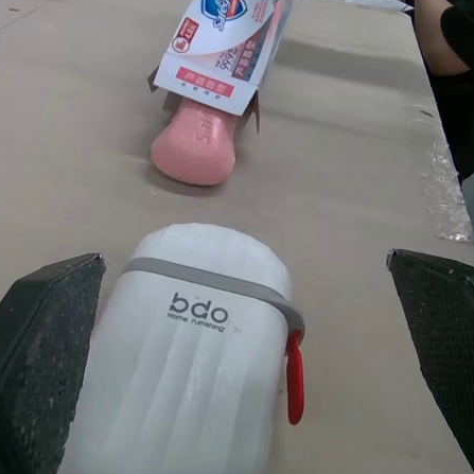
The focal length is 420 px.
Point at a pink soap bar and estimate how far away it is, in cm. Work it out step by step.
Location: (192, 152)
Edge pixels: (162, 132), (234, 158)
Span in pixels = √((234 − 162)² + (158 − 132)²) = 77 px
Real span ≈ 4.4 cm
Depth = focal length × real span / span in pixels = 420 × 4.4 / 77 = 24.0 cm
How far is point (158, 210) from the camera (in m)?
0.221
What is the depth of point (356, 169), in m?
0.275
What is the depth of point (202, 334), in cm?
13.0
